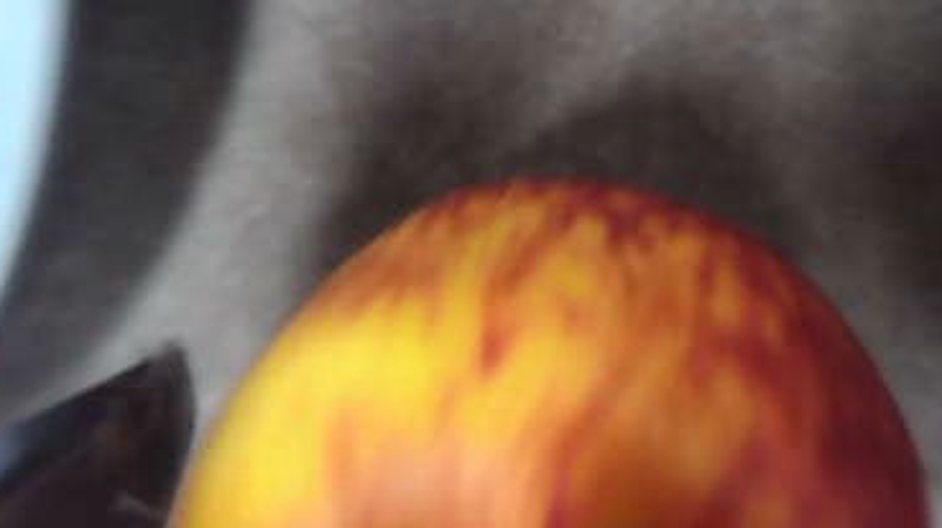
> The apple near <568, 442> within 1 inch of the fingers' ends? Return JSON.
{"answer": false}
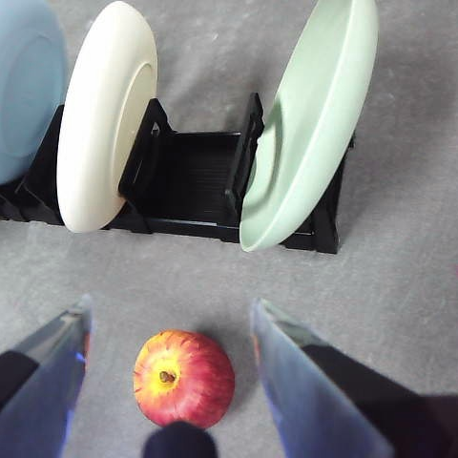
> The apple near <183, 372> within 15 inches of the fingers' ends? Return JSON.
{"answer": true}
